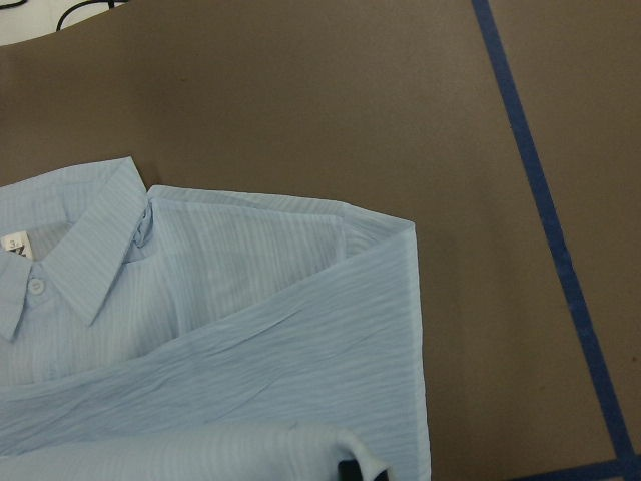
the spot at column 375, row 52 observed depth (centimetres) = 32.2
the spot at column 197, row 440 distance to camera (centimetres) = 21.1
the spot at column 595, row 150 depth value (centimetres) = 28.7
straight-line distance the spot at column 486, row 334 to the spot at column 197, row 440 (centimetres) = 18.0
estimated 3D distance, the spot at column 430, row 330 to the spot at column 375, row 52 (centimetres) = 19.2
